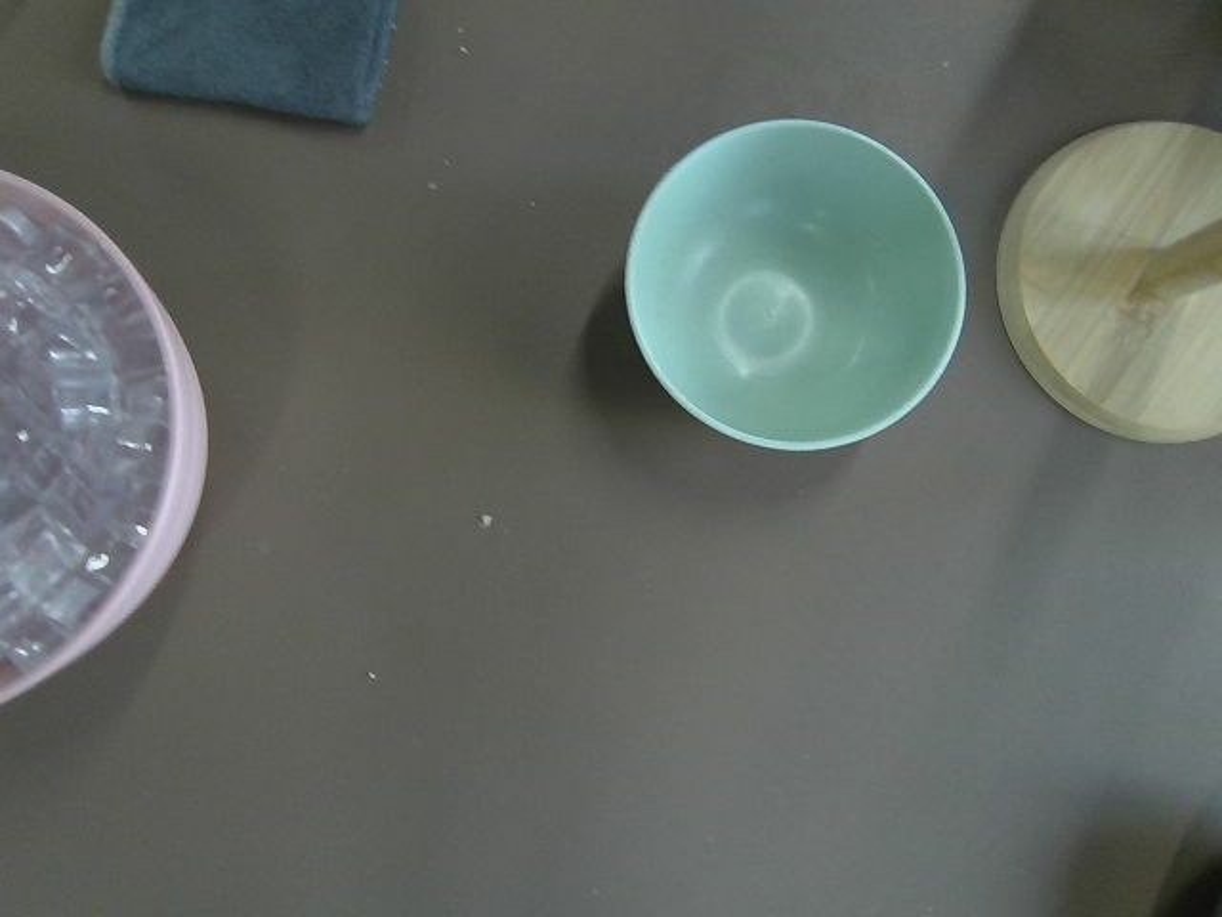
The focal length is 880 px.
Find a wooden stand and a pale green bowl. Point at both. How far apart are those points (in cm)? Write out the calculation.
Wooden stand: at (1110, 256), depth: about 39.8 cm
Pale green bowl: at (795, 285), depth: about 39.6 cm
Difference across the image: about 14.3 cm
Depth difference = 39.8 - 39.6 = 0.2 cm
Total distance = sqrt(difference across the image^2 + depth difference^2) = sqrt(14.3^2 + 0.2^2) = 14.3 cm
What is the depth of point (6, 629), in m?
0.32
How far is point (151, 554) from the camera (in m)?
0.30
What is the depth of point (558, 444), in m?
0.39
